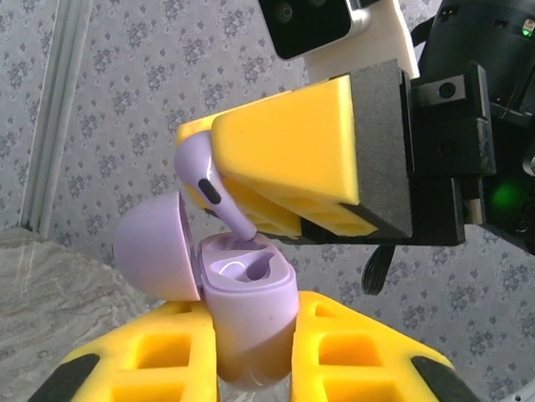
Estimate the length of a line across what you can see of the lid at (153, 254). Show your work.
Physical size ≈ 2.2 cm
Edge pixels: (144, 200), (162, 299)
Apparent size = sqrt((162 - 144)^2 + (299 - 200)^2) = 101 px
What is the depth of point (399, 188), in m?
0.115
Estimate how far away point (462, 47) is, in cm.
19.5
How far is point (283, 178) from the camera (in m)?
0.097
